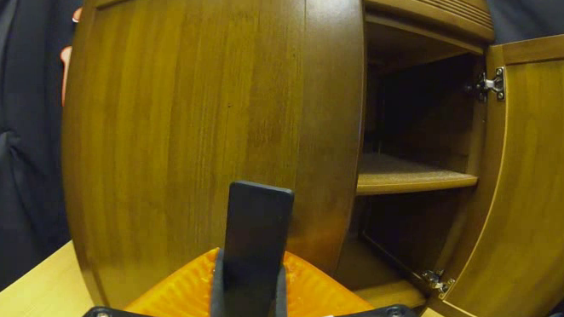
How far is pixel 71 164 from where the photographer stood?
20.3 centimetres

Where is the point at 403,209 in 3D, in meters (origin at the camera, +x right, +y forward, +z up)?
(0.263, 0.545, -0.132)

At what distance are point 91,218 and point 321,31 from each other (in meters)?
0.260

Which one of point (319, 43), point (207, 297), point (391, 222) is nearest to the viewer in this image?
point (207, 297)

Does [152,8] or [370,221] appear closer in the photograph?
[152,8]

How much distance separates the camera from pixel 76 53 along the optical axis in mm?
181

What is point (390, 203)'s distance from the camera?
1.966ft

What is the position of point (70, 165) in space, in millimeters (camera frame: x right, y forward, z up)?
(-199, 204, -17)

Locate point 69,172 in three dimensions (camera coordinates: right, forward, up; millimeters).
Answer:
(-202, 206, -25)

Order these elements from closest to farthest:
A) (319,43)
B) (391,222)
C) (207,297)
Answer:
(207,297) → (319,43) → (391,222)

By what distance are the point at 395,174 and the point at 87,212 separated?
0.365 m

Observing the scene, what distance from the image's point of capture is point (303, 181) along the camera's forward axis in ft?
0.491

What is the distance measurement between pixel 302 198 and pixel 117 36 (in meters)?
0.195

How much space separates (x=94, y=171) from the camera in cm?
19.5

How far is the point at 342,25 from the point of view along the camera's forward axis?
0.420 feet

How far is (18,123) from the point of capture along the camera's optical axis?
21.13 inches

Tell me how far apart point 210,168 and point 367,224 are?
2.096ft

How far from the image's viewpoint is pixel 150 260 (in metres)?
0.193

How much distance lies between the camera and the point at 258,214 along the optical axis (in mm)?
119

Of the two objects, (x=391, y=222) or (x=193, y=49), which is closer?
(x=193, y=49)

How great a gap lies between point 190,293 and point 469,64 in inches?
16.98

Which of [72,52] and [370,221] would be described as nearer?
[72,52]

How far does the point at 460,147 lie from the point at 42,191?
1.121m
